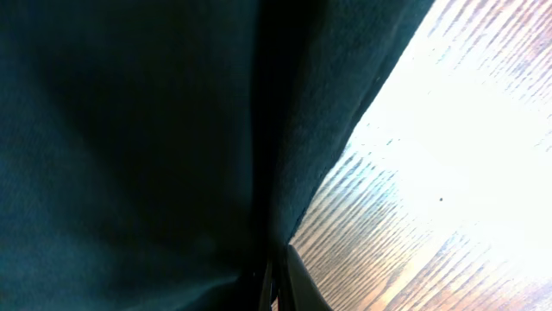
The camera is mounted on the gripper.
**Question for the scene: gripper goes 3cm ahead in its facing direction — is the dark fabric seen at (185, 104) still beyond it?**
no

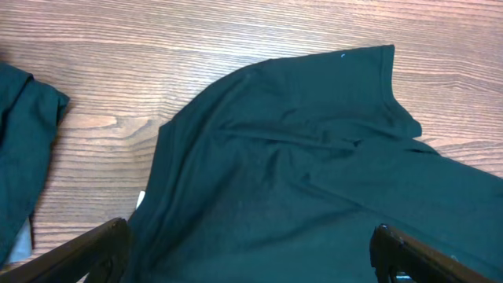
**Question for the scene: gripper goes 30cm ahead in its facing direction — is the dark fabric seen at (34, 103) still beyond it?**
no

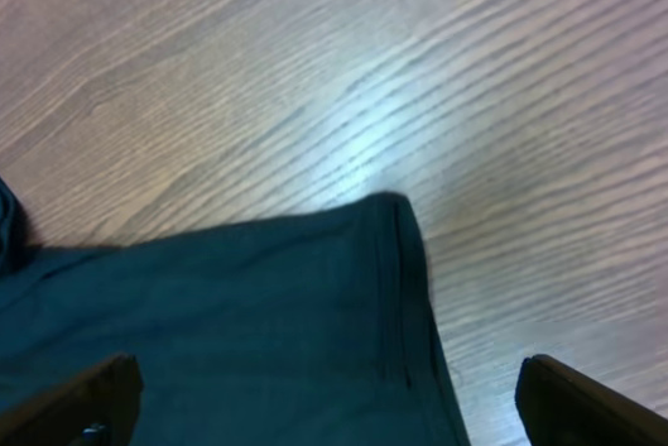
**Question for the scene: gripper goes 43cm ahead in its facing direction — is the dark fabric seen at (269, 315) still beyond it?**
no

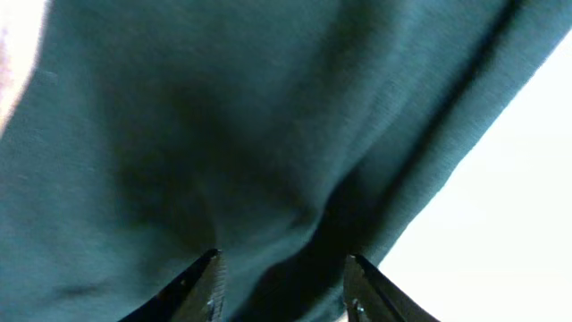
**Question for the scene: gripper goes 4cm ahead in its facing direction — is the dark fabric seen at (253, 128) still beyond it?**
no

